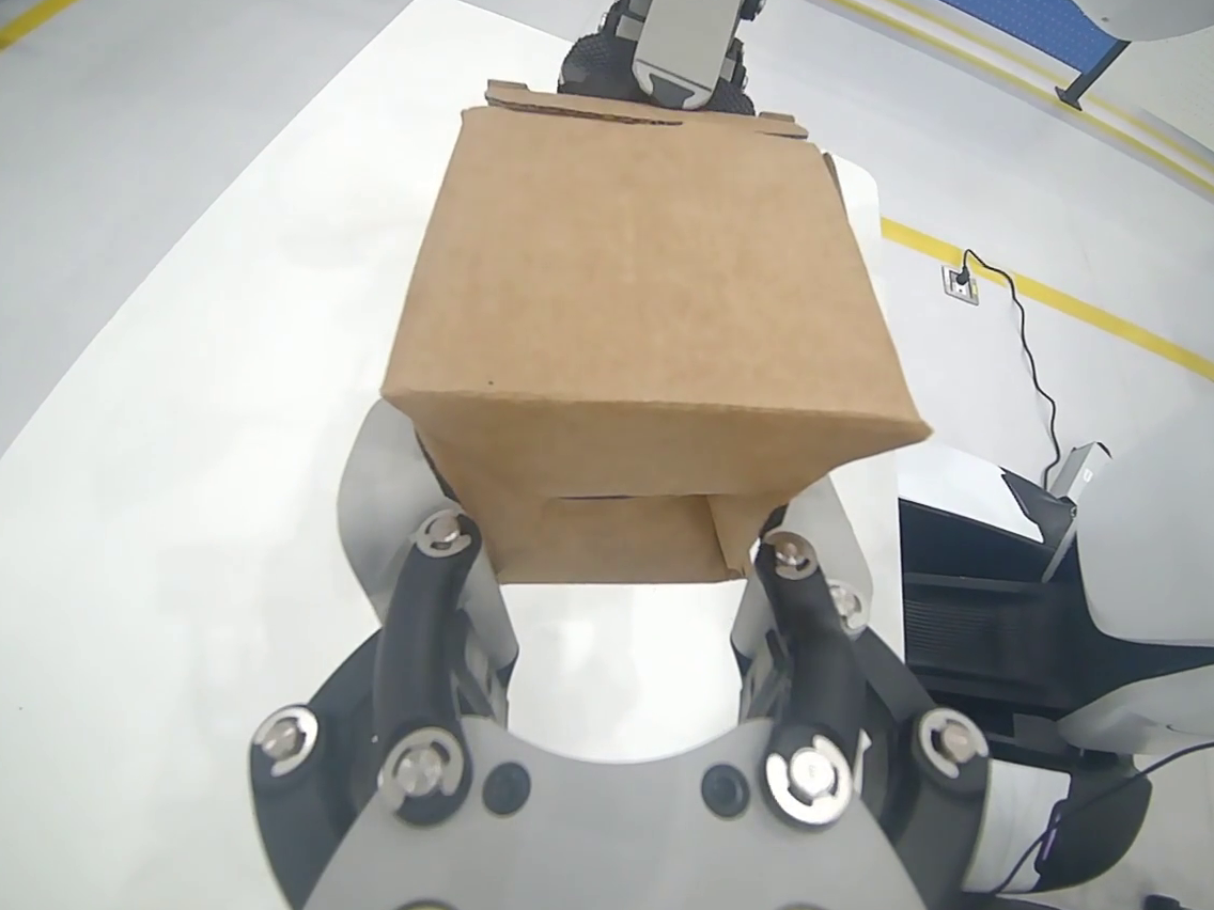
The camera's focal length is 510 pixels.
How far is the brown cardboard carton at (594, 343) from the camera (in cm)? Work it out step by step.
Physical size ≈ 7.4 cm
Endpoints: (400, 320), (903, 380)
Size in pixels = sqrt((903 - 400)^2 + (380 - 320)^2) = 507 px
Depth = focal length * physical size / size in pixels = 510 * 7.4 / 507 = 7.4 cm
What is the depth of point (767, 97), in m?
1.789
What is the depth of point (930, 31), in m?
2.408
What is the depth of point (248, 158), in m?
1.158
